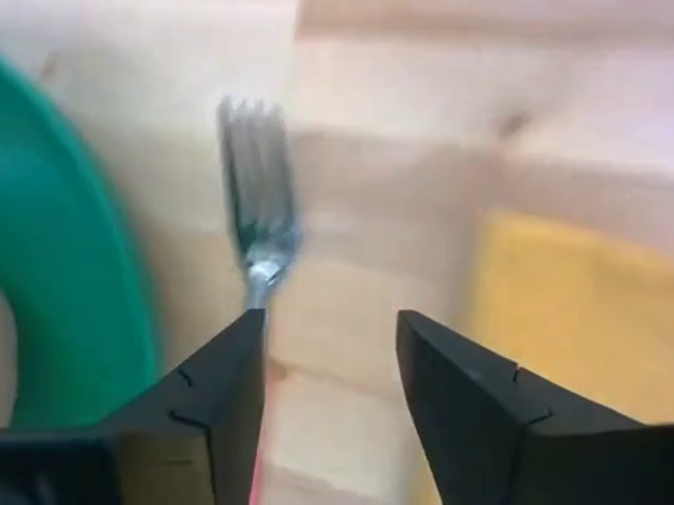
Question: For this image, is point <49, 149> less than 31 cm away from the camera? (Y/N)
Answer: Y

Question: For this image, is point <233, 479> less than 3 cm away from the camera? (Y/N)
Answer: N

Question: For this image, is point <270, 286> less than 10 cm away from the camera? (Y/N)
Answer: N

Question: For this image, is point <510, 216> less than 31 cm away from the camera? (Y/N)
Answer: Y

Question: For this image, is point <625, 70> less than 30 cm away from the camera? (Y/N)
Answer: Y

